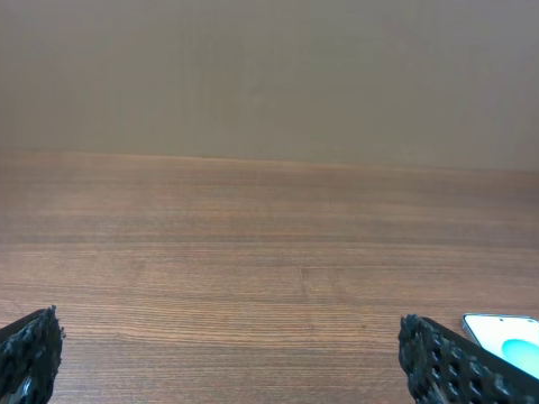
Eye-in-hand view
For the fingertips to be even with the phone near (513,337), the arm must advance 6.1 inches.
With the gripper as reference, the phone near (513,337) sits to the right.
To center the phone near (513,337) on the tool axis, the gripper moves 9.3 inches to the right and 6.5 inches down.
